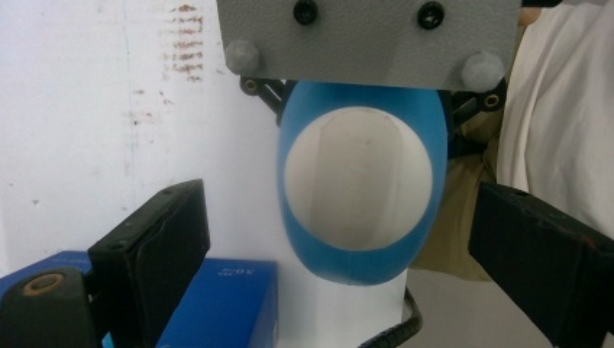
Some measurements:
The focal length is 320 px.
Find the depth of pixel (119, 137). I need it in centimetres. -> About 32.7 centimetres from the camera.
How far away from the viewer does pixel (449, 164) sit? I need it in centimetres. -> 47.8 centimetres, roughly.
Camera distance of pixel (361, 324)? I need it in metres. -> It's roughly 0.348 metres from the lens.
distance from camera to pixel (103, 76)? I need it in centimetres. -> Roughly 31.8 centimetres.
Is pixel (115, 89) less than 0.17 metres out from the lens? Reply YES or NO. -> NO.
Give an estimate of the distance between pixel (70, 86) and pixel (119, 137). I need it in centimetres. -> Close to 7.1 centimetres.
